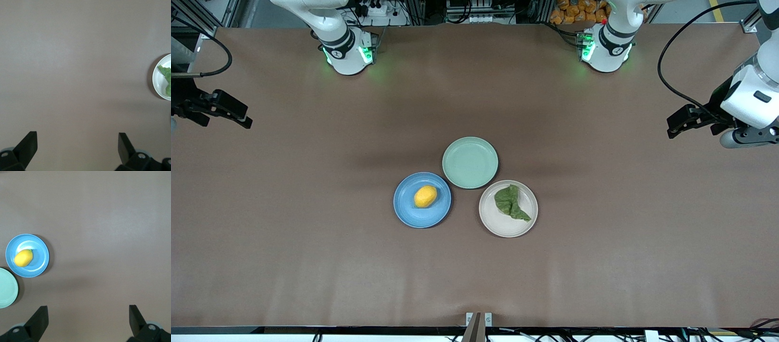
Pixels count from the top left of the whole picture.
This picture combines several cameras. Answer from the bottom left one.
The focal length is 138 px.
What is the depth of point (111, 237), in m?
0.62
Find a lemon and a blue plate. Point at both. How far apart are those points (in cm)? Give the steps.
Lemon: pixel (23, 258), depth ≈ 58.5 cm
Blue plate: pixel (41, 254), depth ≈ 63.5 cm
Gap in the image plane ≈ 5.7 cm
Depth gap = 63.5 − 58.5 = 5.0 cm
Distance = √(gap in the image plane² + depth gap²) = √(5.7² + 5.0²) = 7.6 cm
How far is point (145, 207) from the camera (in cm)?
60.3
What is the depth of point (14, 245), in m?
0.63
